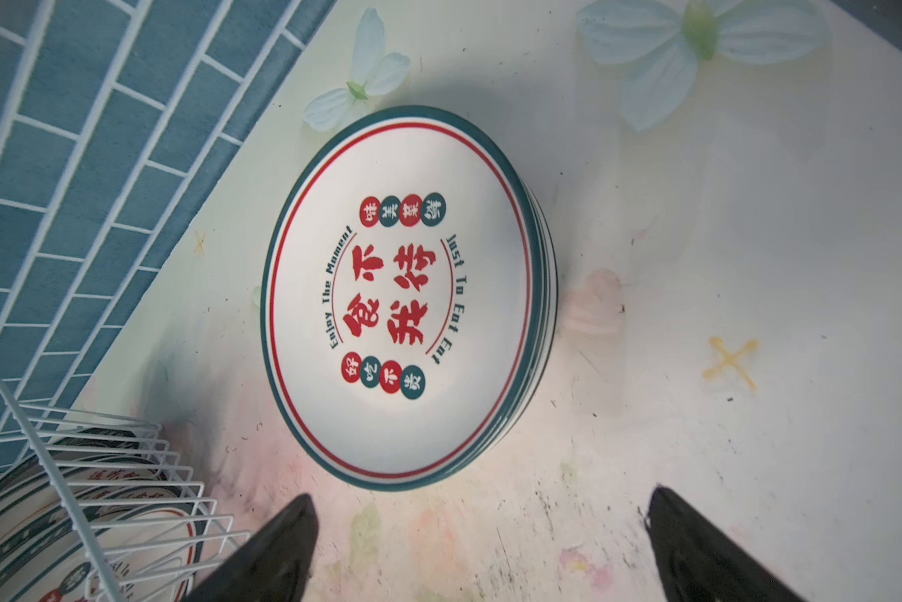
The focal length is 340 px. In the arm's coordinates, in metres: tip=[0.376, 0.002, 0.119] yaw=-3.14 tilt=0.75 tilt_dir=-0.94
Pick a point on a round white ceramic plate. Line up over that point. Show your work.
Round white ceramic plate: at (405, 274)
Spot straight below the gripper: (567, 433)
Gap right in the image ~ -0.081 m
Gap up in the image ~ 0.084 m
Image right, in the arm's axes = (cos(yaw), sin(yaw)) = (cos(-3.14), sin(-3.14)) = (-1.000, -0.002)
Image up, in the arm's axes = (-sin(yaw), cos(yaw)) = (0.002, -1.000)
Move = gap right * image right + gap up * image up = -0.081 * (-1.000, -0.002) + 0.084 * (0.002, -1.000) = (0.081, -0.084) m
Goal = tip + move = (0.376, 0.002) + (0.081, -0.084) = (0.457, -0.082) m
Length of the move = sqrt(0.081**2 + (-0.084)**2) = 0.117 m
Lined up before moving (within 0.02 m)? 0.117 >= 0.02, so no
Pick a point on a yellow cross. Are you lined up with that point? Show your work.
Yellow cross: at (716, 341)
Spot straight below the gripper: (567, 433)
Gap right in the image ~ 0.072 m
Gap up in the image ~ 0.046 m
Image right, in the arm's axes = (cos(yaw), sin(yaw)) = (cos(-3.14), sin(-3.14)) = (-1.000, -0.002)
Image up, in the arm's axes = (-sin(yaw), cos(yaw)) = (0.002, -1.000)
Move = gap right * image right + gap up * image up = 0.072 * (-1.000, -0.002) + 0.046 * (0.002, -1.000) = (-0.072, -0.046) m
Goal = tip + move = (0.376, 0.002) + (-0.072, -0.046) = (0.304, -0.044) m
Length of the move = sqrt((-0.072)**2 + (-0.046)**2) = 0.085 m
Lined up (within 0.02 m)? 0.085 >= 0.02, so no
